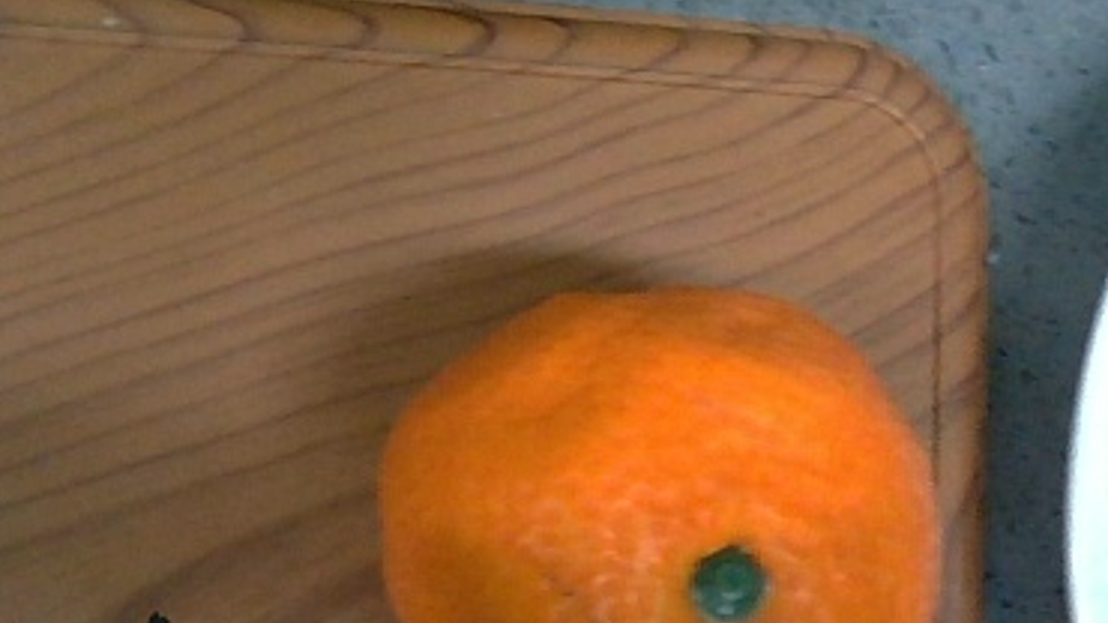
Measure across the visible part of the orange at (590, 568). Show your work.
True size ≈ 6.6 cm
Edge pixels: (387, 582), (934, 545)
Size in pixels = √((934 - 387)² + (582 - 545)²) = 548 px
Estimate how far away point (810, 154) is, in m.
0.209
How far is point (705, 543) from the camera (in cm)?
13.1
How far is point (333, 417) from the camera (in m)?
0.191
